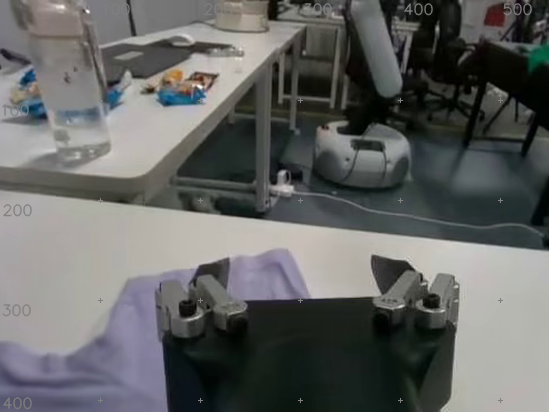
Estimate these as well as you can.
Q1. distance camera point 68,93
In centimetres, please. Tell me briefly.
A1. Roughly 50 cm from the viewpoint.

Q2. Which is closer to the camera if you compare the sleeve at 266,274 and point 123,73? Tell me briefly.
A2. It looks like the sleeve at 266,274 is nearer.

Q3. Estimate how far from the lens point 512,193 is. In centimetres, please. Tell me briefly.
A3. About 216 cm.

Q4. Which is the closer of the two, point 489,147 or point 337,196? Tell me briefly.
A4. Closer: point 337,196

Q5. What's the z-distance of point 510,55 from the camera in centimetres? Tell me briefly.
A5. Roughly 205 cm.

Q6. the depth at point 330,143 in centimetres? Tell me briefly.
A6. Estimated at 204 cm.

